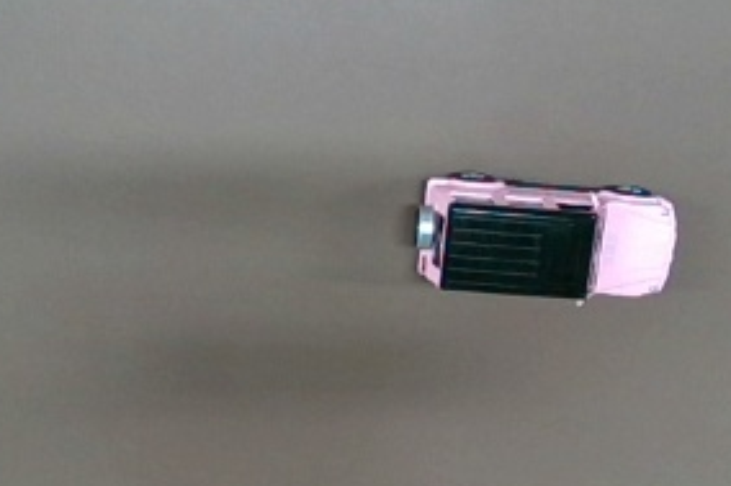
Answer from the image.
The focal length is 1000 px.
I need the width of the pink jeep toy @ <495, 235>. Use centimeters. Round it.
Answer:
5 centimeters
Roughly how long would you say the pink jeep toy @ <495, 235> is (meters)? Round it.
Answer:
0.12 meters
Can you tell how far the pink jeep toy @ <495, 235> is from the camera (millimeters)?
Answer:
461 millimeters
